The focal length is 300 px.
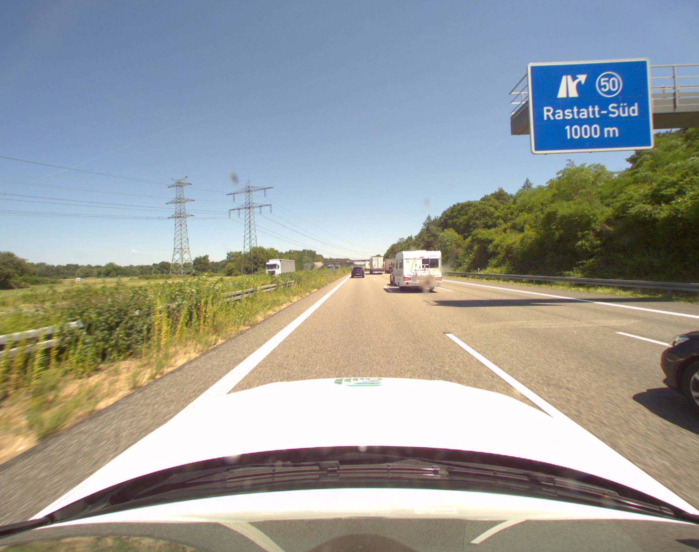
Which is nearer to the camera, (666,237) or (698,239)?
(698,239)

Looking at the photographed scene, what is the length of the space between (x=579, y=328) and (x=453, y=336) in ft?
10.7

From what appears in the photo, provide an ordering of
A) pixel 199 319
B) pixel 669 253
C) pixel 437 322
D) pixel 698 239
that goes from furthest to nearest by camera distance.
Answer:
pixel 669 253
pixel 698 239
pixel 437 322
pixel 199 319

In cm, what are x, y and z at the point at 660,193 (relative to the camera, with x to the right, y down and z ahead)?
(1812, -478, 1684)

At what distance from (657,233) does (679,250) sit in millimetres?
1639

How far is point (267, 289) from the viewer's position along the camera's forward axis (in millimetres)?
14299

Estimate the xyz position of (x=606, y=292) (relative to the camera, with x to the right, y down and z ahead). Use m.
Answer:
(13.41, 0.83, 15.31)

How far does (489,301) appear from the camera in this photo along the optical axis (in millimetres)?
12663

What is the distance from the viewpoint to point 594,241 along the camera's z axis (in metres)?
21.6

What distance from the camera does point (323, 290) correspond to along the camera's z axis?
815 inches

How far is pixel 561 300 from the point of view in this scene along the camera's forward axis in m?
12.5

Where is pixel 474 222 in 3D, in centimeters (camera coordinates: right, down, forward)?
(2666, -1133, 6274)

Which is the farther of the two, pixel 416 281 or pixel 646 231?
pixel 646 231

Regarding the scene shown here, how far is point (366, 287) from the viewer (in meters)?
22.1

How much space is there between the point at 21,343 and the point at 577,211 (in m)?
29.2

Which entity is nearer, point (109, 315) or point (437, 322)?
point (109, 315)

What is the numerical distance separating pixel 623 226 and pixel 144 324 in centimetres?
2537

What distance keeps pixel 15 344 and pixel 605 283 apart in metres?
21.5

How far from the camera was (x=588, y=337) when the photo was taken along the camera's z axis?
6.13 metres

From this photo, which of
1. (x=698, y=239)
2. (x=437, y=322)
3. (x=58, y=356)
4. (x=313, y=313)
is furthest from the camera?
(x=698, y=239)

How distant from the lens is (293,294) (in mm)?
16113

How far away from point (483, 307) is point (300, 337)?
7.34m

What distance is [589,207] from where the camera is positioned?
22154mm
